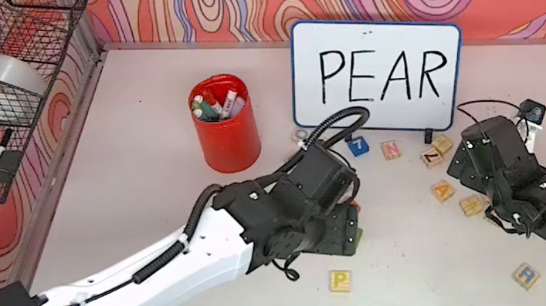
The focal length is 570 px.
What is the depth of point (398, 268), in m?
0.912
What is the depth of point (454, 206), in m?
0.981
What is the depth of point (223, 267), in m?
0.519
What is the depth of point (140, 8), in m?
1.184
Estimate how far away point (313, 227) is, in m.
0.662
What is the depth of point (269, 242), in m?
0.559
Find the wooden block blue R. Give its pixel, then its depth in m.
(526, 275), 0.894 m
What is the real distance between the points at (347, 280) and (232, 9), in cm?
61.2
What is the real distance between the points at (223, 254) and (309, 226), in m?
0.150
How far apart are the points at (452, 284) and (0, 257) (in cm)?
73.9
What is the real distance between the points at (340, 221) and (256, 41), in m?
0.637
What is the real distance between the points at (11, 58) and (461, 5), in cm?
84.4
